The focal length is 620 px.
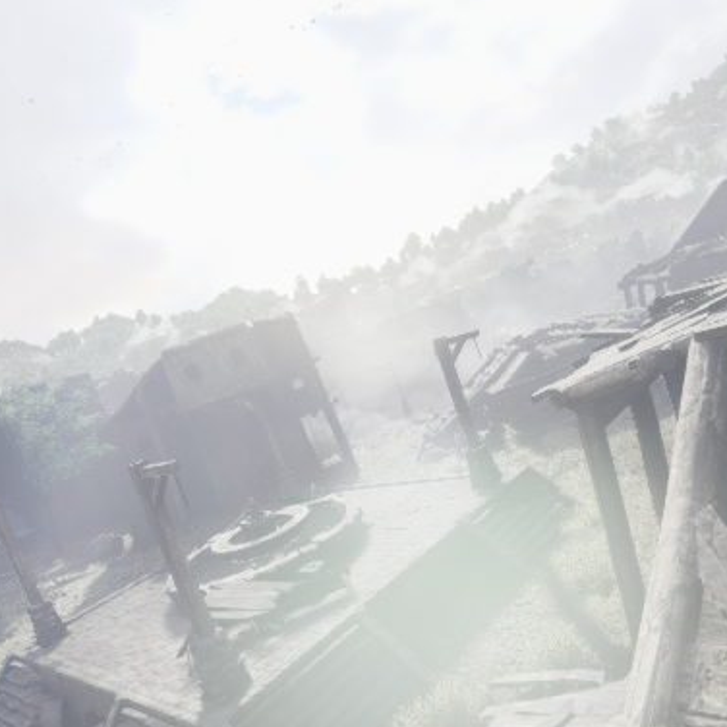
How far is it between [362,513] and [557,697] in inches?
424

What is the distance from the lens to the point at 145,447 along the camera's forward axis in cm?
4038

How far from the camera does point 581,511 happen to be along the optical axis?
17342mm

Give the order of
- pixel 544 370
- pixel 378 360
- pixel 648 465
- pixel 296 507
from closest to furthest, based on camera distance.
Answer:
1. pixel 648 465
2. pixel 296 507
3. pixel 544 370
4. pixel 378 360

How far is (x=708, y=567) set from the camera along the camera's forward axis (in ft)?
18.6

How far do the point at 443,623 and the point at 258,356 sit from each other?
20.2m

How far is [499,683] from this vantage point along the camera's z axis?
30.7 feet

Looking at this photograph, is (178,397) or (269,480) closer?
(178,397)

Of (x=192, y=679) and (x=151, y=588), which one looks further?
(x=151, y=588)

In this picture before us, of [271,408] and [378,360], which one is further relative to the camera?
[378,360]

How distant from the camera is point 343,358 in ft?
228

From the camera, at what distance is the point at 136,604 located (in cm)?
1951

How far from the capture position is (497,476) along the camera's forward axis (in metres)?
18.8

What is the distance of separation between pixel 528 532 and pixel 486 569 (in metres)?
1.73

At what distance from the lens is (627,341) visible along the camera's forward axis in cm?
1062

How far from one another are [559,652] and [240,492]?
25420mm

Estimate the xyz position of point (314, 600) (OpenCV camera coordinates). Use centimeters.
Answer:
(-118, 578, 1470)

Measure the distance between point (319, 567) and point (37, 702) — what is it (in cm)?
857

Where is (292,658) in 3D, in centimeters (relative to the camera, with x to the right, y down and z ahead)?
(-139, 591, 1205)

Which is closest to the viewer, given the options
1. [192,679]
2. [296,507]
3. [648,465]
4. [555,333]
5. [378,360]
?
[648,465]

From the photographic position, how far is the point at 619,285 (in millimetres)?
41637

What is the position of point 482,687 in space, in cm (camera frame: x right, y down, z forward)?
(233, 635, 1158)

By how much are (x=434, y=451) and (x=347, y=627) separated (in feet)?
66.1
